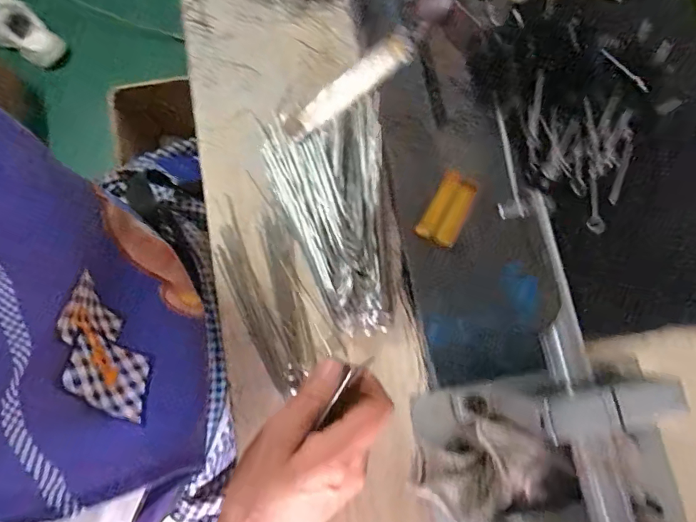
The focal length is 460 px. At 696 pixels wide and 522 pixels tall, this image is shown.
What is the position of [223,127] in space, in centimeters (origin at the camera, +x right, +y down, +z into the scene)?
(-11.4, -12.2, 42.0)

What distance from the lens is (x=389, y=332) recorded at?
38.2cm

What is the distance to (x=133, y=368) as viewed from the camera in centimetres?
24.3

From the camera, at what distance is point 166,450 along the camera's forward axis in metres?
0.29

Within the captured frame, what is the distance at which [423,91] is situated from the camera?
0.38 m

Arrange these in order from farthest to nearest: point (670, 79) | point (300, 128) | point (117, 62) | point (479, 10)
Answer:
point (117, 62) > point (670, 79) > point (300, 128) > point (479, 10)

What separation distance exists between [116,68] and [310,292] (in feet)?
2.32

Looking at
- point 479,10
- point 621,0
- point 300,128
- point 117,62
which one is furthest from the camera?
point 117,62

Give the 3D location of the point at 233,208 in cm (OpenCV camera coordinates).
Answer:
(-10.1, -4.6, 40.4)

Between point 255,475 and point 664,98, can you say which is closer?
point 255,475

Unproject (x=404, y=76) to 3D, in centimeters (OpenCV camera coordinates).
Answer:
(4.6, -15.1, 37.6)

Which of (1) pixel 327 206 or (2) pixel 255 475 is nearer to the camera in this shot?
(2) pixel 255 475

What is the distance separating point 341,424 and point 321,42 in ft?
1.14

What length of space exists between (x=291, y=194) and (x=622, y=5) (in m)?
0.34

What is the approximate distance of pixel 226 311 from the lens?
0.39 meters

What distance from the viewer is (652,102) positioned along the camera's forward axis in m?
0.37

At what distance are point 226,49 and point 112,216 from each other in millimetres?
225

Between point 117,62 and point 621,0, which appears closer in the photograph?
point 621,0

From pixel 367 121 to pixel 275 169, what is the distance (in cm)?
9.2

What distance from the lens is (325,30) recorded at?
43.9 cm

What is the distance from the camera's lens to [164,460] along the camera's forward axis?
0.953ft

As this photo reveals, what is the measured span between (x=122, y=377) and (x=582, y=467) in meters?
0.23

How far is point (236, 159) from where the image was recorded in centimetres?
41.3
